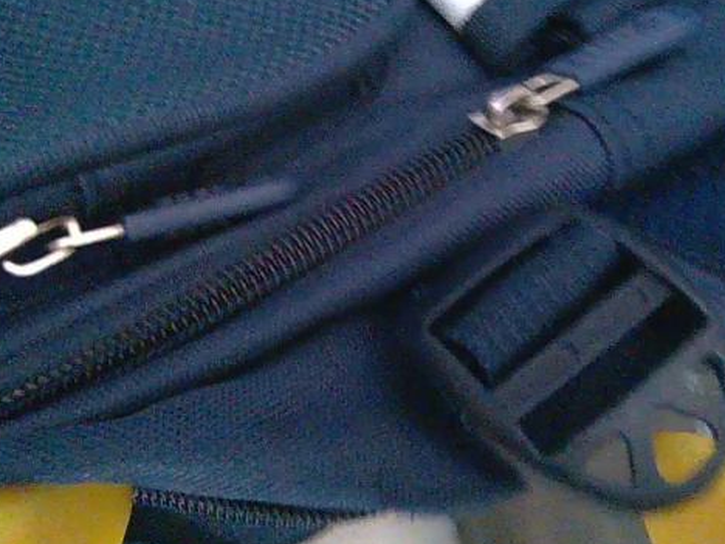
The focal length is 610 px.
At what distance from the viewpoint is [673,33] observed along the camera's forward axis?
0.356ft

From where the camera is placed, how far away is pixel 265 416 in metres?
0.086

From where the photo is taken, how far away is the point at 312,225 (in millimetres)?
90

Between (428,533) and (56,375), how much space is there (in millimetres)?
101

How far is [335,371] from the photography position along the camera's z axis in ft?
0.303

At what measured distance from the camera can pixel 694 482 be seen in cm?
7.8

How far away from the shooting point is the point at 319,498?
0.086 m

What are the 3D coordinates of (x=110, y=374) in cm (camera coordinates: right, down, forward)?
(-3.3, 1.4, 8.2)

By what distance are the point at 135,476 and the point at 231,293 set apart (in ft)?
0.086

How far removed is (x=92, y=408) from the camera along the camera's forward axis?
79 millimetres

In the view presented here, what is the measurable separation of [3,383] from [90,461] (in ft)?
0.050

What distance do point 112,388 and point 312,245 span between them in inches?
1.30

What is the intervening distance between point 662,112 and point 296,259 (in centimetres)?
6.9

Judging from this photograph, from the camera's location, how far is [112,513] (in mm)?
91

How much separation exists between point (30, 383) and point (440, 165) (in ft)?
0.215

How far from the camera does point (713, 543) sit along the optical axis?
0.076 meters

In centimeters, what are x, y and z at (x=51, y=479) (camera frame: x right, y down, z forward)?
(-3.8, 2.6, 7.7)

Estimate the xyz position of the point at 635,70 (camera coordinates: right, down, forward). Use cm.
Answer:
(5.0, -3.7, 10.9)
